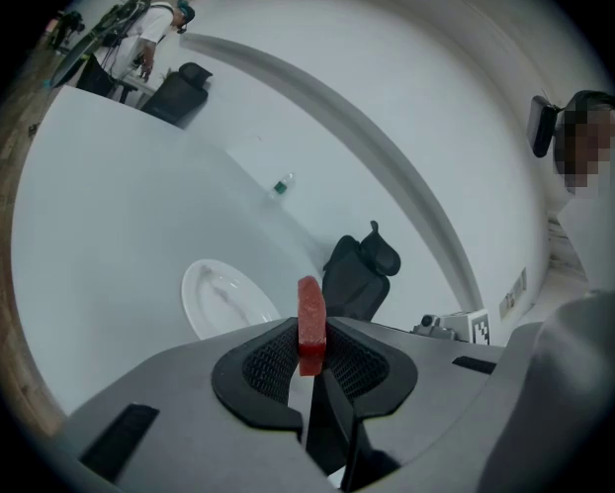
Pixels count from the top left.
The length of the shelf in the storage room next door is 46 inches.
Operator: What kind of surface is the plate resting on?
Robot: A white tabletop
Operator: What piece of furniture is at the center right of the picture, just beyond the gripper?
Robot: A black chair
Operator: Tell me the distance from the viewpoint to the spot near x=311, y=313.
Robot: 10.1 centimeters.
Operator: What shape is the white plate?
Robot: Round
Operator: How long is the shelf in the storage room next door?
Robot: The shelf in the storage room next door is 46 inches long.
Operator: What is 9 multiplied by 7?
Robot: 63
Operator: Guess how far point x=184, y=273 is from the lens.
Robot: 15.2 centimeters.
